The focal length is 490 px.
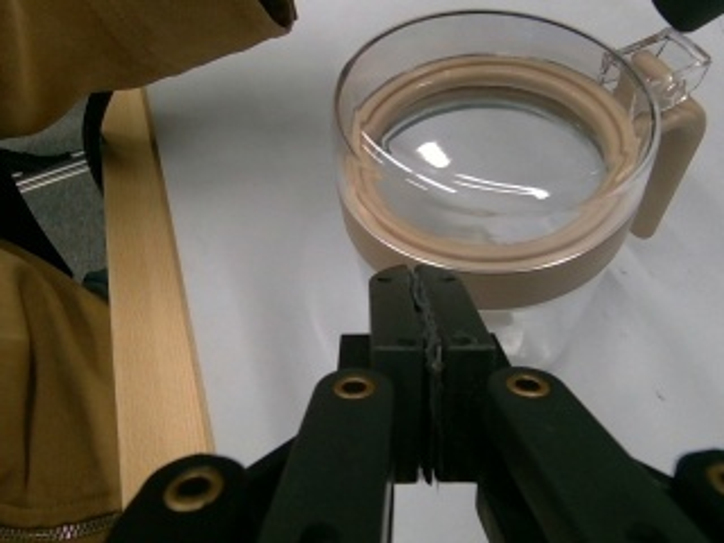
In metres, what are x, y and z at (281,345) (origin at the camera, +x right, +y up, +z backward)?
(-0.033, -0.031, -0.206)

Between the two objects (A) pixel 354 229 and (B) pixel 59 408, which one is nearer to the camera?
(A) pixel 354 229

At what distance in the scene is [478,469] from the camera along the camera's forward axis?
7.0 centimetres

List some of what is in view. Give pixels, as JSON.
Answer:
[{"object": "jar", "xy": [496, 145]}, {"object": "tan latch", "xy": [670, 127]}]

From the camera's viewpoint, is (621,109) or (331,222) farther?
(331,222)

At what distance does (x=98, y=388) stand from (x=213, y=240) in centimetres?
8.7

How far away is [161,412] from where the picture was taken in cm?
20.1

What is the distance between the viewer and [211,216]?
25.0cm

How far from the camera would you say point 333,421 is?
2.38 inches

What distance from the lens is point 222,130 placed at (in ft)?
0.93

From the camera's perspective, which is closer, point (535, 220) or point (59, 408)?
point (535, 220)

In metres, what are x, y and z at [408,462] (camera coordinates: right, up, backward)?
(0.007, -0.029, -0.074)

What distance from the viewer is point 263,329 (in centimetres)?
21.2

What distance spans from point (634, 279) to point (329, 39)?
0.23 meters

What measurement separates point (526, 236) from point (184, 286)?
6.69 inches

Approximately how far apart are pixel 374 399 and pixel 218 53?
210 millimetres

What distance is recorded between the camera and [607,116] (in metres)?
0.13

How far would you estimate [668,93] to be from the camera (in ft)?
0.42
